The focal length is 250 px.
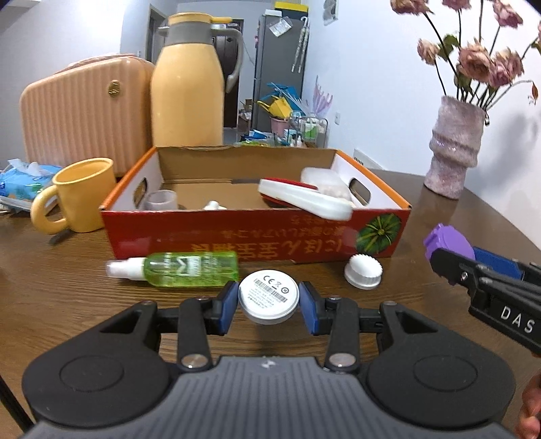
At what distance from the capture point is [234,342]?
18.2 cm

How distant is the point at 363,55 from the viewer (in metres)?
1.226

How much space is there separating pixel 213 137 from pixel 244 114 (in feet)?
11.163

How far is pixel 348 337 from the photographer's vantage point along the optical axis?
0.072 metres

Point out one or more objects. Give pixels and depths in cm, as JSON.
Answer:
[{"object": "red cardboard box", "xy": [257, 239], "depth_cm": 23.8}, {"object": "yellow thermos jug", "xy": [187, 87], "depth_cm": 35.7}, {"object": "small grey cup", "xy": [160, 201], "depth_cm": 33.1}, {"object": "green spray bottle", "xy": [184, 270], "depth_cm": 20.9}, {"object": "round white disc", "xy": [268, 297], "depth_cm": 14.7}, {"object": "yellow mug", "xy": [79, 196], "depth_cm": 25.1}]

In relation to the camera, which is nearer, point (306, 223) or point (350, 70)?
point (306, 223)

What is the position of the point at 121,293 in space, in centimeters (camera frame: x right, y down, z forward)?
(-14.3, 6.5, 20.8)

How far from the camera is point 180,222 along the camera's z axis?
0.213 meters

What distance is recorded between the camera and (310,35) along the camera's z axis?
7.195 feet

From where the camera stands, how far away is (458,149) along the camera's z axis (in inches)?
17.03

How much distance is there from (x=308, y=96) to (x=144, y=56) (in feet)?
7.164

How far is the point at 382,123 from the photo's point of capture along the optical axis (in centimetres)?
114.8

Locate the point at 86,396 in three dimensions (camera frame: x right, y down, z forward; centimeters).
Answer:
(-4.2, 3.9, 3.6)

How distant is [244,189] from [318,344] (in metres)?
0.294

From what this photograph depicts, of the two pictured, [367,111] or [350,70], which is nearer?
[367,111]

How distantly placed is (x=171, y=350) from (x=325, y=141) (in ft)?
6.704

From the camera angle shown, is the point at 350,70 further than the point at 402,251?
Yes

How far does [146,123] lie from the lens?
0.389m
